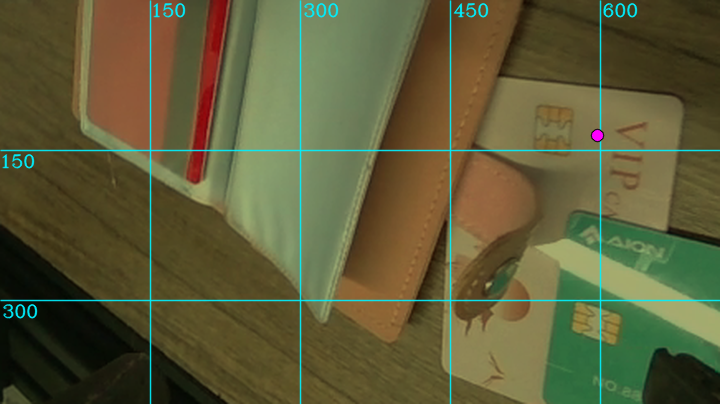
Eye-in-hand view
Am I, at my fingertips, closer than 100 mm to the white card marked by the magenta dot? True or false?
true
